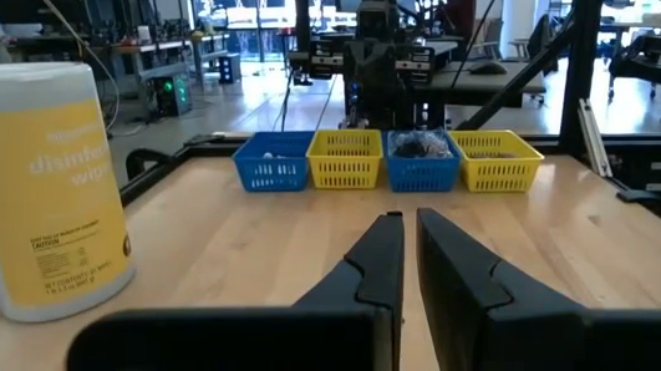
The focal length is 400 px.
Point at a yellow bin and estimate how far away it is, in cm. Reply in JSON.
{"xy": [337, 167], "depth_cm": 59.7}
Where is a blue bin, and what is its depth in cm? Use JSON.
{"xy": [274, 173], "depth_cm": 59.3}
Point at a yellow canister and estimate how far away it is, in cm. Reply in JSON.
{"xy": [45, 213], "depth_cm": 32.4}
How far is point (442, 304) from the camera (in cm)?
7.9
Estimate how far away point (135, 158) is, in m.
0.69
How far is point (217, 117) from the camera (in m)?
4.24
